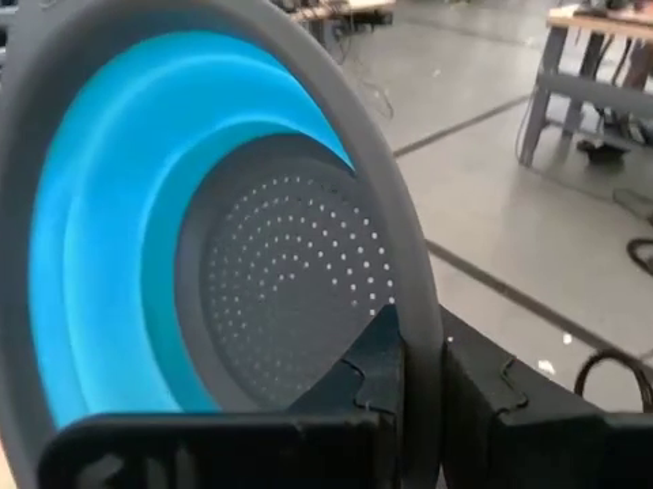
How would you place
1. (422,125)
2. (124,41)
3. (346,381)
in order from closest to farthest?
(346,381) → (124,41) → (422,125)

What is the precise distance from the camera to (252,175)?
17.3 centimetres

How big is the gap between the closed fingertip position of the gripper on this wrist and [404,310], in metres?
0.02

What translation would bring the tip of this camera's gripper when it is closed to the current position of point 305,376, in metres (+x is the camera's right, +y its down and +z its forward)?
(-0.028, 0.028, 0.052)

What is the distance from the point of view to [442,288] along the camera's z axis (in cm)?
183.2

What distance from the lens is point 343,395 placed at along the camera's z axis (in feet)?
0.20

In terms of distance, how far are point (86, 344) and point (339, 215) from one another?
0.12m

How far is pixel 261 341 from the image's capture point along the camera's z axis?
171 mm

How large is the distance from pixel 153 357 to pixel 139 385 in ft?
0.04

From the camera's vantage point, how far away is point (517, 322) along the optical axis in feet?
5.43

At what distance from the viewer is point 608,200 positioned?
7.588 feet

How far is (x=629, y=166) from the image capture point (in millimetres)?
2599

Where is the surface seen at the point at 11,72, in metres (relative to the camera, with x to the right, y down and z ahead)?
(-0.109, -0.060, 0.163)

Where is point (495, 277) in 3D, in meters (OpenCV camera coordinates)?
(0.743, 0.146, 1.869)

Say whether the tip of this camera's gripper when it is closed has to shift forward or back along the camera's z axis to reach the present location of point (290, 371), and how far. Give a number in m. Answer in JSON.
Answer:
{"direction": "forward", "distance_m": 0.056}

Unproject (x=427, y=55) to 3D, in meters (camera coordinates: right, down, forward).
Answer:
(1.067, -1.987, 4.543)

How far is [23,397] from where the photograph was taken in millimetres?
174

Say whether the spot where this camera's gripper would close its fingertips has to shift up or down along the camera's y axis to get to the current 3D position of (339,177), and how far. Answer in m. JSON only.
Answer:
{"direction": "up", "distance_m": 0.042}

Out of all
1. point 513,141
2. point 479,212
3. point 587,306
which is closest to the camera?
point 587,306

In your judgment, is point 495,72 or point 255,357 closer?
point 255,357

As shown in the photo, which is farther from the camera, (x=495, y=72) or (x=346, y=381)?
(x=495, y=72)

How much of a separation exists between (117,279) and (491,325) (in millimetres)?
1663

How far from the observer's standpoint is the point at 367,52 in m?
4.66

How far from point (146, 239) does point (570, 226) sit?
235.6cm

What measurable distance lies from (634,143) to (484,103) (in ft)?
4.57

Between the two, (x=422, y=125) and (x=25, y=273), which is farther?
(x=422, y=125)

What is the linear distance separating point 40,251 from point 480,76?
4.41 meters
